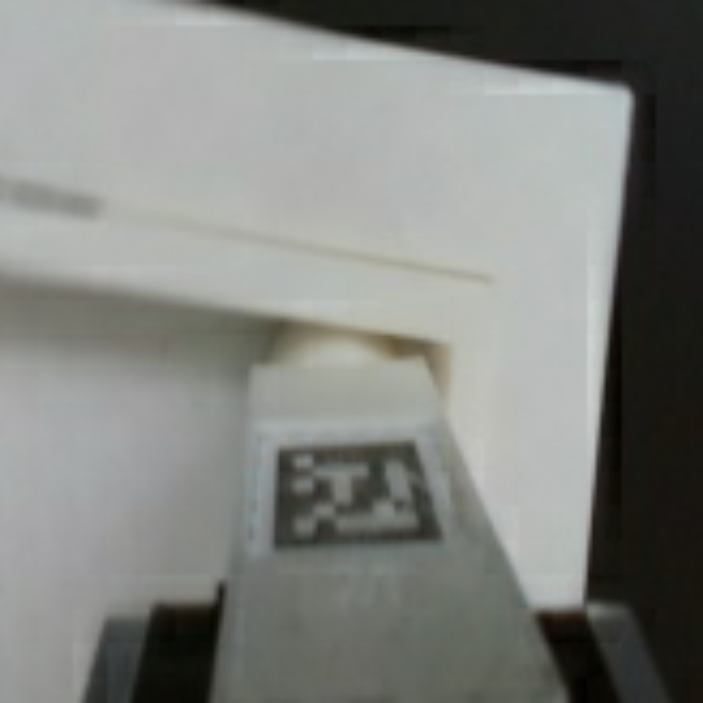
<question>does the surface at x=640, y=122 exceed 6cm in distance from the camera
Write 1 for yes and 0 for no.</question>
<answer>1</answer>
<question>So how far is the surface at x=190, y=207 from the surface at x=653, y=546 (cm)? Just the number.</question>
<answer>11.0</answer>
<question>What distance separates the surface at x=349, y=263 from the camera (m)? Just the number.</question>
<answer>0.117</answer>
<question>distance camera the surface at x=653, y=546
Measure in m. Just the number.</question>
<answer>0.156</answer>
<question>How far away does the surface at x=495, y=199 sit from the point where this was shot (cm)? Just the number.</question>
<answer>11.6</answer>
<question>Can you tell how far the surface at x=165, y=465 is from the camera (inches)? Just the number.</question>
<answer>5.8</answer>
